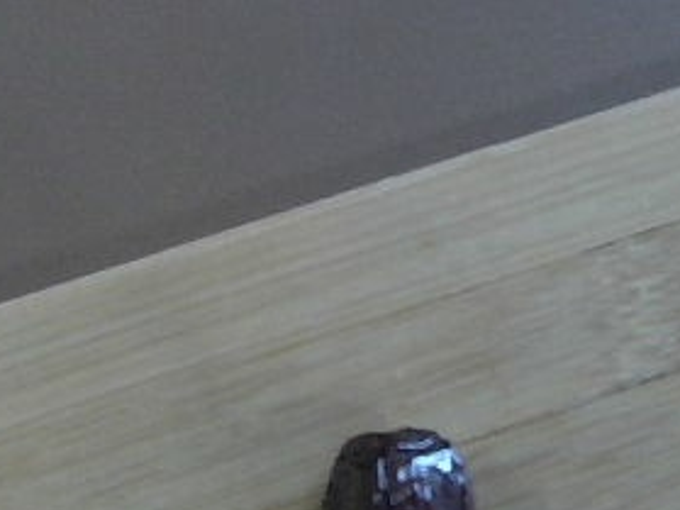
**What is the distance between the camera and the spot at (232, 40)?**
19.3 centimetres or so.

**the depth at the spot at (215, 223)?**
Approximately 19.1 centimetres.

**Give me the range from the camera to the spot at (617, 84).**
The depth is 20.0 centimetres.

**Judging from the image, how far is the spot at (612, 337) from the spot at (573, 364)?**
approx 0.8 centimetres

